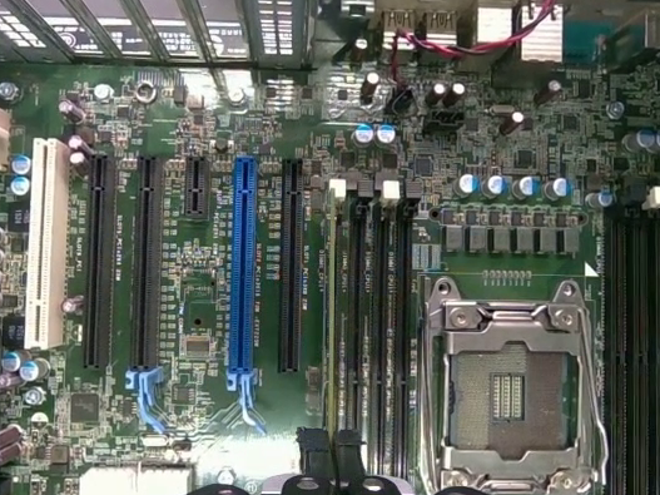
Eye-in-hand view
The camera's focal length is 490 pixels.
Question: What's the additional depth of the surface at (60,468) compared with the surface at (224,6) in cm? Use a full sentence.
Answer: Measured from the camera, the surface at (60,468) sits behind the surface at (224,6) by 2.8 centimeters.

Question: Range to the surface at (120,127) in cm? Use a full sentence.
Answer: The estimated depth of the surface at (120,127) from the camera is 21.4 centimeters.

Question: How far back from the lens is the surface at (645,341) in cm? Use a full sentence.
Answer: The camera is separated from the surface at (645,341) by 22.3 centimeters.

Question: Estimate depth: the surface at (266,229). Give it in cm. Use a full sentence.
Answer: The z-distance from the camera to the surface at (266,229) is 21.6 centimeters.

